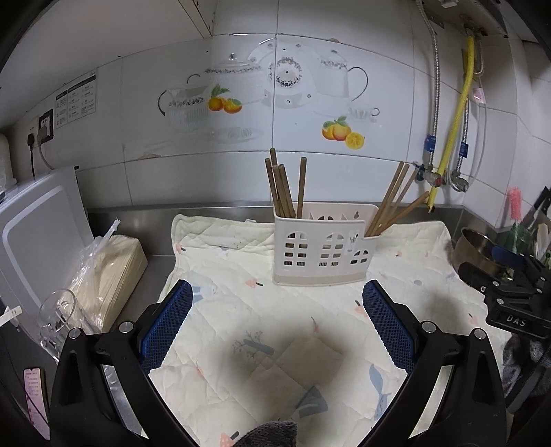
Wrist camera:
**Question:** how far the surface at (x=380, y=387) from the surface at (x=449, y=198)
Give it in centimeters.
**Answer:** Roughly 59.6cm in a straight line.

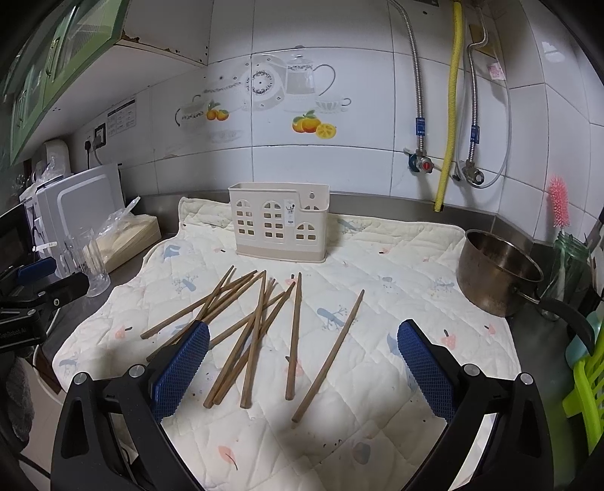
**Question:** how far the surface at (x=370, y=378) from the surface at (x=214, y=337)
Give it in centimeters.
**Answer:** Roughly 20.5cm in a straight line.

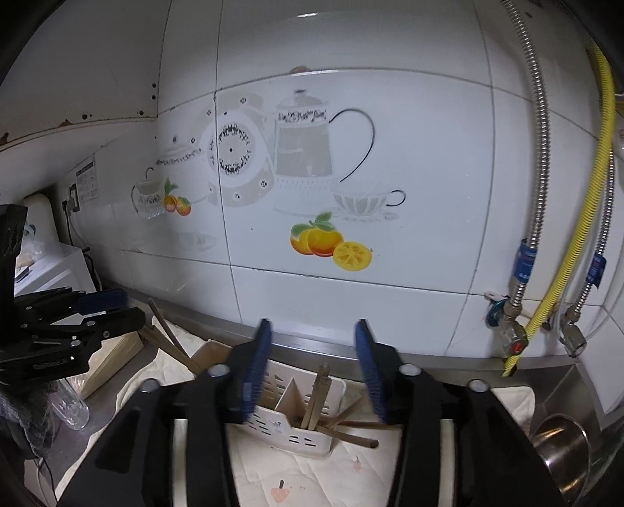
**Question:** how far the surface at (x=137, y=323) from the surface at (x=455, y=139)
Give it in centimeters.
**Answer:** Roughly 33.7cm in a straight line.

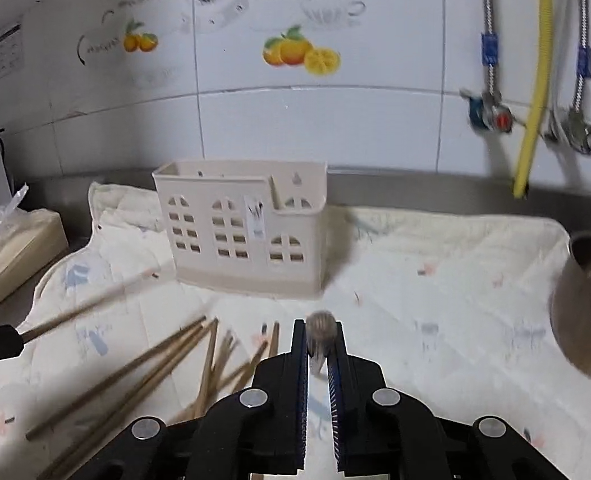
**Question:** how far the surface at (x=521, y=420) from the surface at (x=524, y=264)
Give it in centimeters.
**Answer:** Roughly 25.2cm in a straight line.

